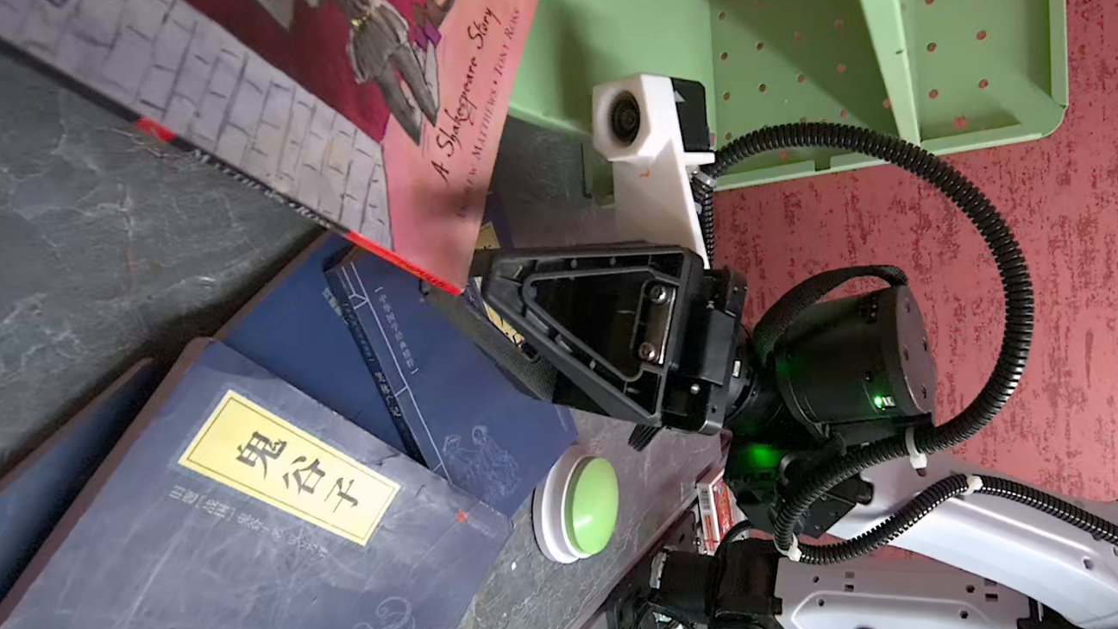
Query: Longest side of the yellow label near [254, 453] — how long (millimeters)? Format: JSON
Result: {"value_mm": 88}
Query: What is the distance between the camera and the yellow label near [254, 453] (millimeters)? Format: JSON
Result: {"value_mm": 240}
